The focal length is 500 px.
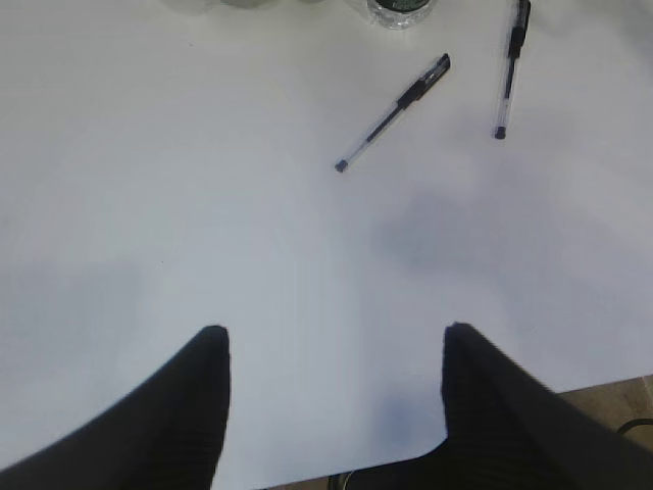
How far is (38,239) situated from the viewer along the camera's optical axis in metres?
0.404

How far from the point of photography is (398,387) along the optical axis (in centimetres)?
38.7

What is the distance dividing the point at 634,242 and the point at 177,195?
0.386m

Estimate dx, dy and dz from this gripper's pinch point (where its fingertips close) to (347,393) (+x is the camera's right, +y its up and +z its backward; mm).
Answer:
(13, -94, -264)

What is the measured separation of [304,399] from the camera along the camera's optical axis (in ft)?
1.252

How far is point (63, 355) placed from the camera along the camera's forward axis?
0.382m

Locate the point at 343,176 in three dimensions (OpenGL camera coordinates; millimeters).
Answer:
(14, 45, -431)

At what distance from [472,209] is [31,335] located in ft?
1.197

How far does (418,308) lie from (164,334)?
0.200 m

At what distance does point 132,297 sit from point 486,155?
0.319 m

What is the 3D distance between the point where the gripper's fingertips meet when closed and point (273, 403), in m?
0.281

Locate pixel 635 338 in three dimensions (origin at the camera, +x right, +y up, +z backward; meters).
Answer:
(0.247, -0.088, -0.406)

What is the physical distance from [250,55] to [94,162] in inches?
6.49

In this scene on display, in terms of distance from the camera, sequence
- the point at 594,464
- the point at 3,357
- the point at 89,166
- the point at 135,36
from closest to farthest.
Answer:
the point at 594,464, the point at 3,357, the point at 89,166, the point at 135,36

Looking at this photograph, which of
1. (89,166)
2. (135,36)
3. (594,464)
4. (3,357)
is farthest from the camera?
(135,36)

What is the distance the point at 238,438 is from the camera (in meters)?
0.372

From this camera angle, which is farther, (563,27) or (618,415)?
(563,27)

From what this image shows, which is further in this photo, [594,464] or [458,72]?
[458,72]

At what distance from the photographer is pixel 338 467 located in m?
0.371

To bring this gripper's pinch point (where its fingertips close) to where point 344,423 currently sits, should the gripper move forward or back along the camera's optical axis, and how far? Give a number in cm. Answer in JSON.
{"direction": "forward", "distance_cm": 25.8}

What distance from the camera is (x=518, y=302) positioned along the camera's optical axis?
40.9cm

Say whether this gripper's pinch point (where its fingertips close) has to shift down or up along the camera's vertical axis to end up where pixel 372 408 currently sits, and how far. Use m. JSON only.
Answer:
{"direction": "down", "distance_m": 0.105}

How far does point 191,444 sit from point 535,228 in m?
0.391

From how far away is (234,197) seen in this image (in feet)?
1.381

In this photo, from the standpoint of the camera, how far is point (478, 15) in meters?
0.480

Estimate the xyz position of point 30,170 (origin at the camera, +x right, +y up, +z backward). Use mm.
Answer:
(-245, 47, -419)
